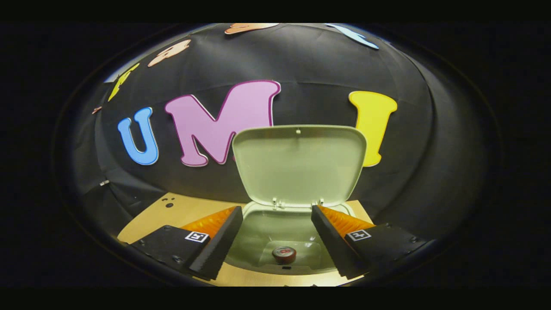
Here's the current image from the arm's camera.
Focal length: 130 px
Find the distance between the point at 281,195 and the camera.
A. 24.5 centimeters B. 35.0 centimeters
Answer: A
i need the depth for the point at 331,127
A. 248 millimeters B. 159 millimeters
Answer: B
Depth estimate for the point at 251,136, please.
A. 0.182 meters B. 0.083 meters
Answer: A
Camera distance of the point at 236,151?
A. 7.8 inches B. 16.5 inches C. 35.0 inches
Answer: A
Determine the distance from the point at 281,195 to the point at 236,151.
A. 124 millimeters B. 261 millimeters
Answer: A
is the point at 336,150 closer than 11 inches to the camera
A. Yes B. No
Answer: A
